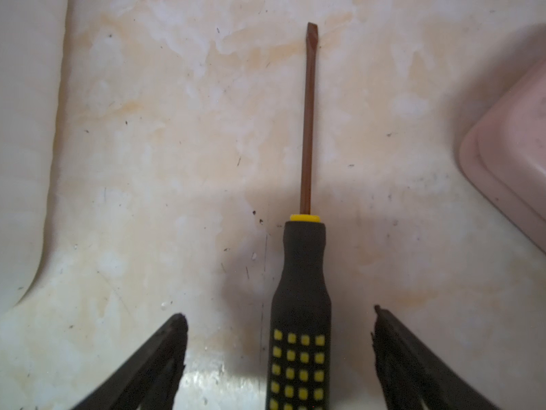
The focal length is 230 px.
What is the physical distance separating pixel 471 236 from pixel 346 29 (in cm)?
11.6

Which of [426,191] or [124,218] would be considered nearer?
[426,191]

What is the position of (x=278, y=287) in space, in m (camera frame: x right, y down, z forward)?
(0.003, 0.032, 0.096)

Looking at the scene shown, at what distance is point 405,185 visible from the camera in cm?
10.8

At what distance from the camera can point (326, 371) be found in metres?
0.09

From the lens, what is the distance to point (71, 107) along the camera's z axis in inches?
5.85

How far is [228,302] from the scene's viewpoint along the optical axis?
0.12 meters

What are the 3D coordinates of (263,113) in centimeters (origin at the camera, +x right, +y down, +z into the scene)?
(-0.5, -4.7, 12.7)

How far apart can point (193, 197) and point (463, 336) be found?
0.463ft

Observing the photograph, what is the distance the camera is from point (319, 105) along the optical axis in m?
0.12

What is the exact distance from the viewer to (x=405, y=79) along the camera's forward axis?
114 mm

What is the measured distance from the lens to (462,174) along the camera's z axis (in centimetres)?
10.3

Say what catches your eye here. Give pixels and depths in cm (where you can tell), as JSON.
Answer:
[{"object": "screwdriver", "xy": [300, 284]}, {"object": "bench", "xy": [146, 170], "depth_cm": 13.5}]

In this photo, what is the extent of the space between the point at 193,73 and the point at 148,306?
12.7 centimetres

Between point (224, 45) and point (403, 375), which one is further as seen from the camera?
point (224, 45)

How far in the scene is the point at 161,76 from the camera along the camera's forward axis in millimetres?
140

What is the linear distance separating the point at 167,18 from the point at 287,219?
0.464 ft

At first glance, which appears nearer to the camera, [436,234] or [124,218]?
[436,234]
